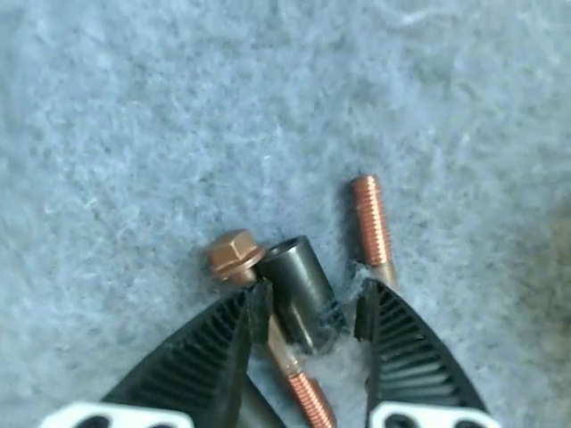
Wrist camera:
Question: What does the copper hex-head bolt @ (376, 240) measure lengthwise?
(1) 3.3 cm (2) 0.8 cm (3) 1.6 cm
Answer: (1) 3.3 cm

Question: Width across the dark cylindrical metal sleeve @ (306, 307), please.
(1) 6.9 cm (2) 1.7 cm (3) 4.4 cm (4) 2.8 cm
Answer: (2) 1.7 cm

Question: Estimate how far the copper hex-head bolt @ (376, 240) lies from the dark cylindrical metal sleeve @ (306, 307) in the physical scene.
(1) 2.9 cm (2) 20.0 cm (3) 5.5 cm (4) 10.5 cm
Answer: (1) 2.9 cm

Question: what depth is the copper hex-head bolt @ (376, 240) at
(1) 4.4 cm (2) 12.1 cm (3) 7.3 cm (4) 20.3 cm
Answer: (2) 12.1 cm

